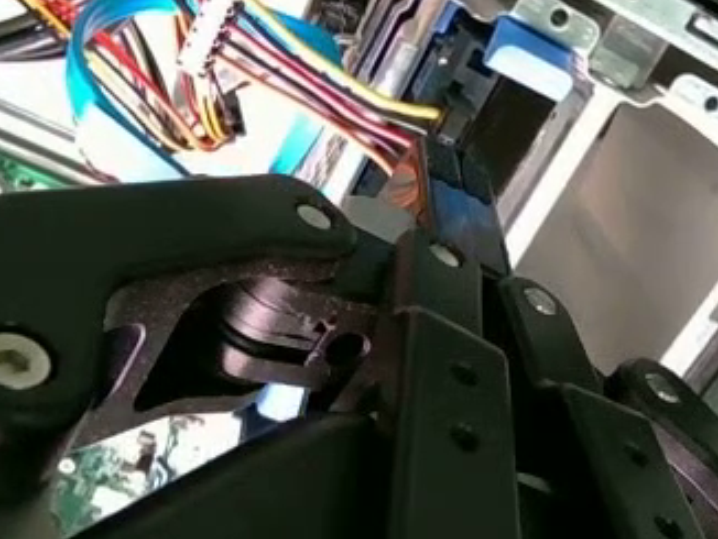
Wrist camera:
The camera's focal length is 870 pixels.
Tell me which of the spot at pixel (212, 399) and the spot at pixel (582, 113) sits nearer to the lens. the spot at pixel (212, 399)
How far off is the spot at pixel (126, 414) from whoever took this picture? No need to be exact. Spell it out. ten centimetres
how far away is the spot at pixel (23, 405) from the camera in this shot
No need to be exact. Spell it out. seven centimetres
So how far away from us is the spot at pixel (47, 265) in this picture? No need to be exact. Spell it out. eight centimetres
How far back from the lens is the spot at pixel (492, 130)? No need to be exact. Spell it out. eighteen centimetres
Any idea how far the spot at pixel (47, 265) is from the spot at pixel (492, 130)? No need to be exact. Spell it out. eleven centimetres
